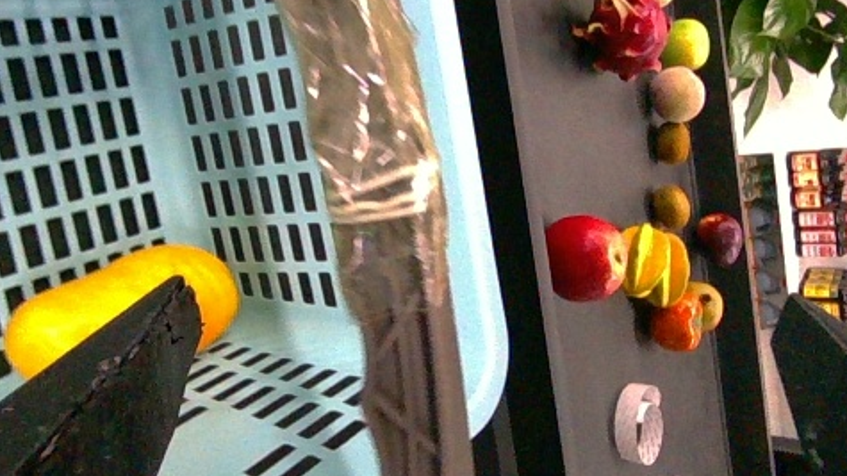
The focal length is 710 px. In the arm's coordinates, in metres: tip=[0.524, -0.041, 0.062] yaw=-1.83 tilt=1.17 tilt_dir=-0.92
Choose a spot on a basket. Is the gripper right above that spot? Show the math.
Basket: pixel (75, 84)
Spot straight below the gripper: (453, 326)
Error right in the image ≈ 0.105 m, after correcting for the viewing angle (in raw pixels, the point is left of the landing spot)
Error up in the image ≈ 0.144 m
Image right, in the arm's axes = (cos(yaw), sin(yaw)) = (cos(-1.83), sin(-1.83)) = (-0.256, -0.967)
Image up, in the arm's axes = (-sin(yaw), cos(yaw)) = (0.967, -0.256)
Move = error right × image right + error up × image up = 0.105 × (-0.256, -0.967) + 0.144 × (0.967, -0.256) = (0.112, -0.138) m
Target = tip + move = (0.524, -0.041) + (0.112, -0.138) = (0.636, -0.179) m
Length of the move = √(0.112² + (-0.138)²) = 0.178 m
Lined up (within 0.02 m)? 0.178 ≥ 0.02, so no
